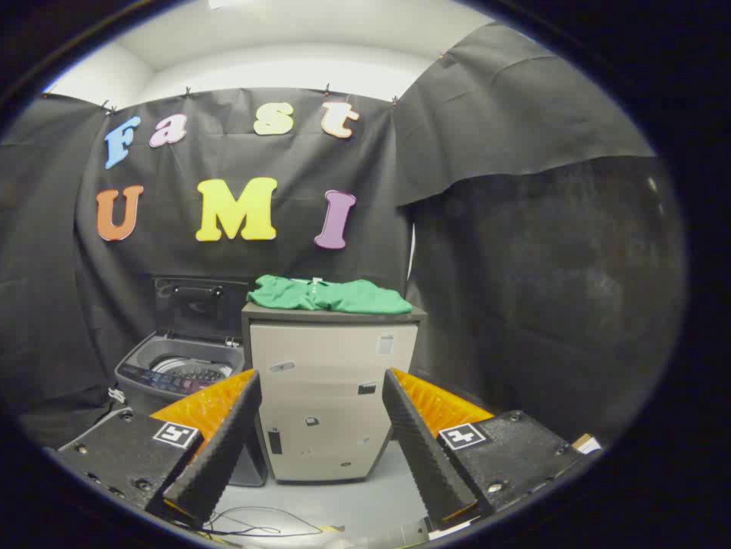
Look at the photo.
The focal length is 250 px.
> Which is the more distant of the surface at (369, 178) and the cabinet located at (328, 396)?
the surface at (369, 178)
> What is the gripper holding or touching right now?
Nothing; it's empty.
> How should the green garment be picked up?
Pinch a fold of the fabric and lift gently.
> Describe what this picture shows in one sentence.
A two-fingered gripper faces a pale cabinet with a green garment on top, beside an open top-loading washing machine, with colourful letters on black curtains behind.
